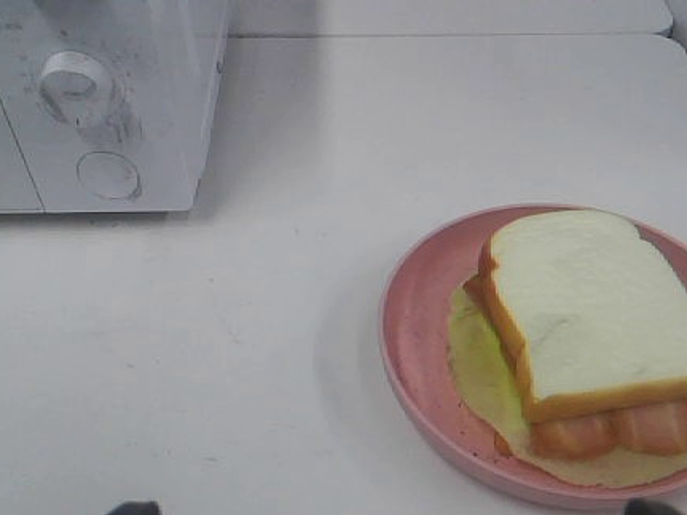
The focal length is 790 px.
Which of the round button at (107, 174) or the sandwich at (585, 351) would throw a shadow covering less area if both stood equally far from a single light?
the round button

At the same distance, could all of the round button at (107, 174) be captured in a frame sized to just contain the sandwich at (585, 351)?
yes

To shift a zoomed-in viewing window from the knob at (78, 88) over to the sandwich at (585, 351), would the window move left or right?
right

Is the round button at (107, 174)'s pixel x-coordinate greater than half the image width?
no

